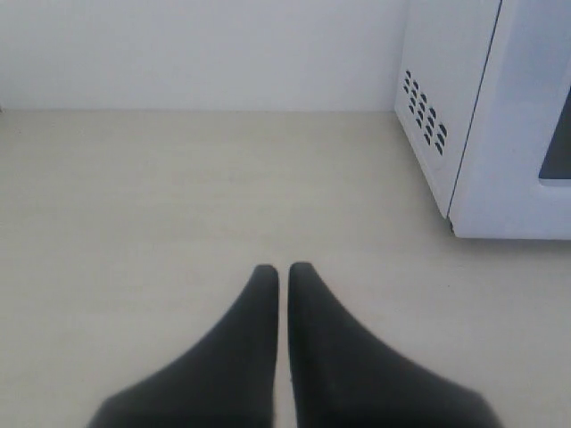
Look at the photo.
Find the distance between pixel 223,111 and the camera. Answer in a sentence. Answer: Pixel 223,111 sits about 58.0 cm away.
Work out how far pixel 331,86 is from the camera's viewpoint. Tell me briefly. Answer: Estimated at 56.3 cm.
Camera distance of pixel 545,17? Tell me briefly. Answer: Looks like 23.5 cm.
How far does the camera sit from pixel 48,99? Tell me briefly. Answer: About 58.1 cm from the camera.
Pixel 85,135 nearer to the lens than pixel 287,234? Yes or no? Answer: no
